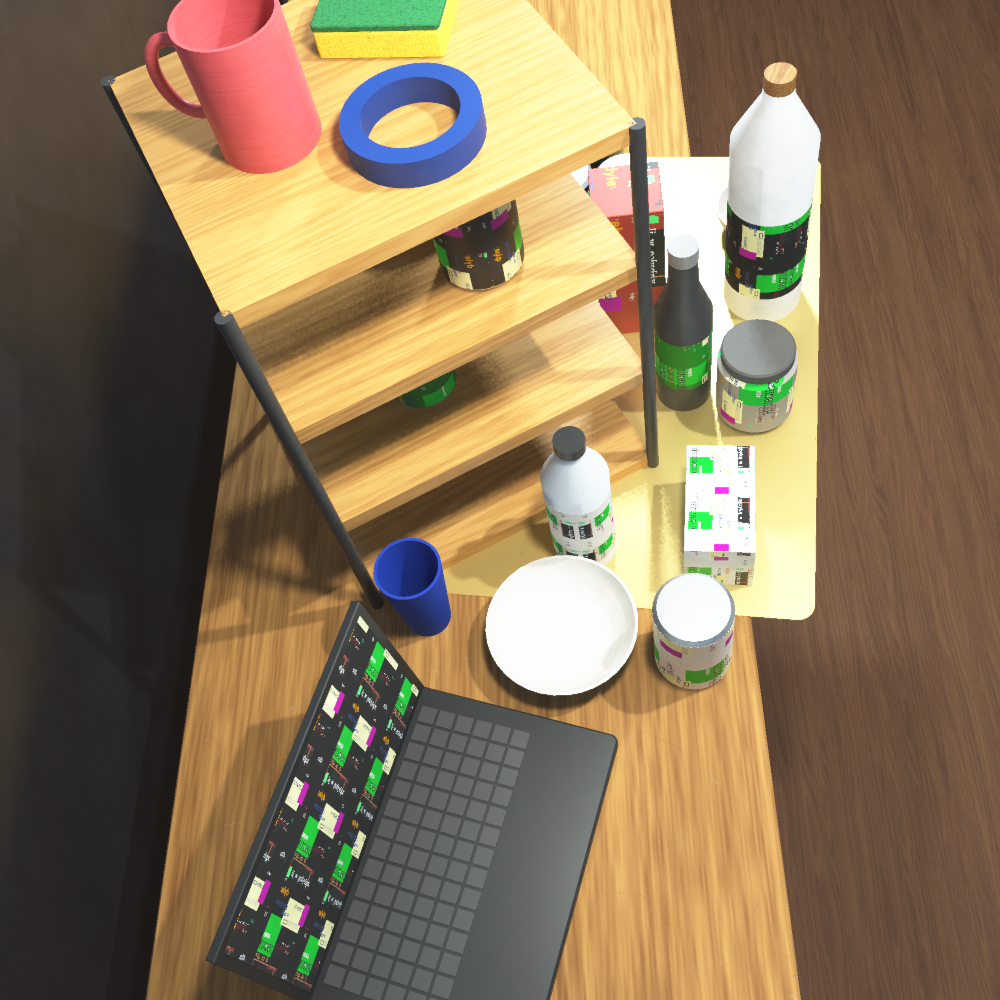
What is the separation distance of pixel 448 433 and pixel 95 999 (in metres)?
0.654

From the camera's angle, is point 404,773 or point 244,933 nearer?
point 244,933

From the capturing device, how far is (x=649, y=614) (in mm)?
1142

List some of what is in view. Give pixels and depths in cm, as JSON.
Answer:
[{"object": "mug", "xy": [241, 80], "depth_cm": 79.2}, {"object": "bottle", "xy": [578, 498], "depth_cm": 105.4}]

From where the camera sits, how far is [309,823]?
3.096 feet

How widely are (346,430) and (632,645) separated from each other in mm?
345

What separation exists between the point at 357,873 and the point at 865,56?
2247mm

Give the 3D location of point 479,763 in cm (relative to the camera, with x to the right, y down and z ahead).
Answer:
(-1.9, 24.9, 107.5)

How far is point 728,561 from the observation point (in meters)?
1.103

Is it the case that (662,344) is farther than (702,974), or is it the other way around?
(662,344)

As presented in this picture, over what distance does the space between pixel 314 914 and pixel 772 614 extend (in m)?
0.514

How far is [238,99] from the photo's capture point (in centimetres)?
80.4

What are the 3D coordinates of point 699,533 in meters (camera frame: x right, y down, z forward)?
(0.193, 0.032, 1.099)

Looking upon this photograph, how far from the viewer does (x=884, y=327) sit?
7.153 feet

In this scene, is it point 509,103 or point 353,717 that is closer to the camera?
point 509,103

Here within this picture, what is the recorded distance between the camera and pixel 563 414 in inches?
42.55

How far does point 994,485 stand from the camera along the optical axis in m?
1.978

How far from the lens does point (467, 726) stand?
43.13 inches
